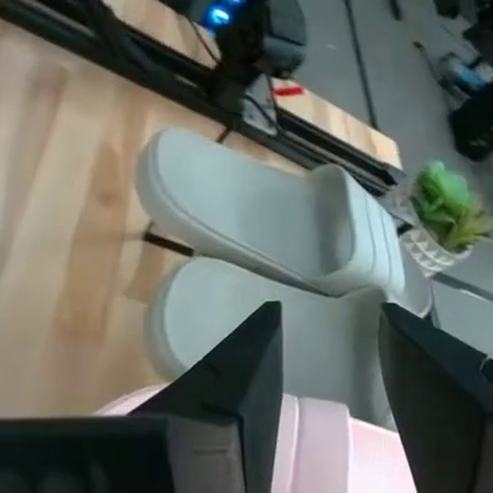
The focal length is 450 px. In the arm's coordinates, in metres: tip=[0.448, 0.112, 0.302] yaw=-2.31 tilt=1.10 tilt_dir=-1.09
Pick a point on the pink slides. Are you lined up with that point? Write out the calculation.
Pink slides: pixel (315, 425)
Going straight down, the gripper lands at: (70, 480)
Error right in the picture ≈ 0.067 m
Error up in the picture ≈ 0.005 m
Picture right, in the arm's axes = (cos(yaw), sin(yaw)) = (cos(-2.31), sin(-2.31)) = (-0.674, -0.739)
Picture up, in the arm's axes = (-sin(yaw), cos(yaw)) = (0.739, -0.674)
Move = error right × picture right + error up × picture up = 0.067 × (-0.674, -0.739) + 0.005 × (0.739, -0.674) = (-0.041, -0.053) m
New position = tip + move = (0.448, 0.112) + (-0.041, -0.053) = (0.407, 0.059) m
Length of the move = √((-0.041)² + (-0.053)²) = 0.067 m
Lined up (within 0.02 m)? 0.067 ≥ 0.02, so no
